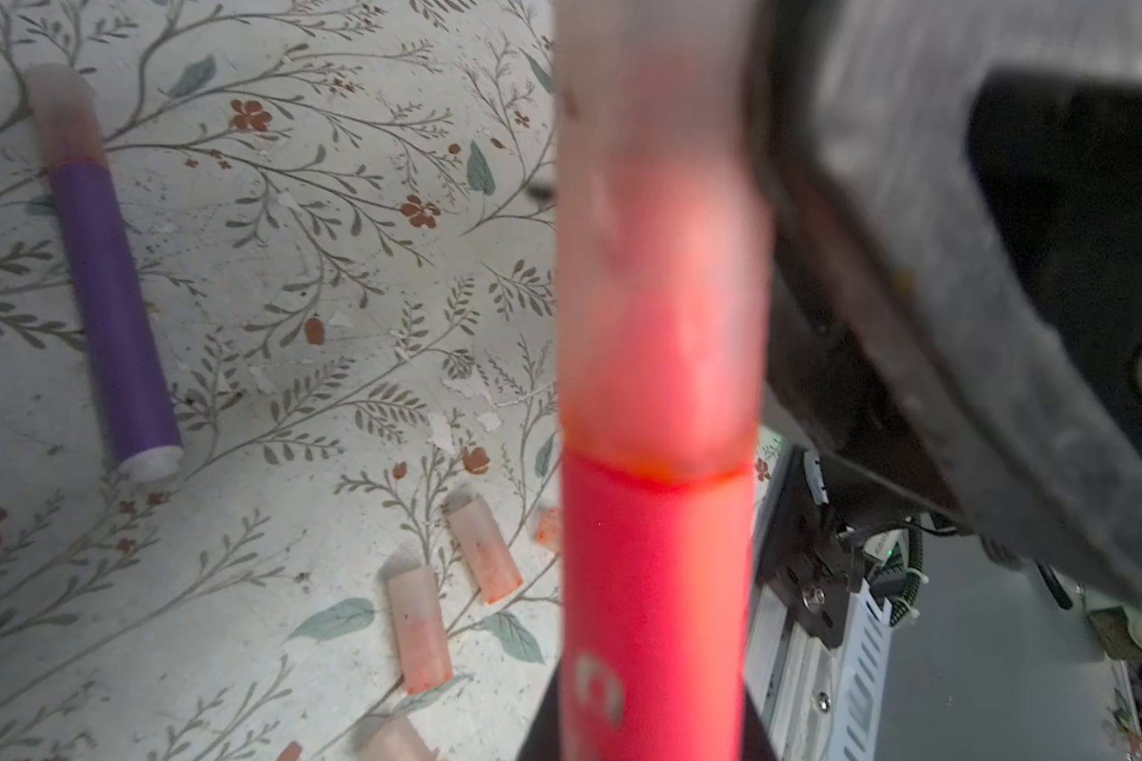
Q1. Depth to the purple pen, please.
A. 6.8 inches
B. 12.8 inches
C. 3.7 inches
D. 2.0 inches
A1. A.

Q2. What's the end-to-end length of the purple pen?
A. 3.7 inches
B. 5.4 inches
A2. B.

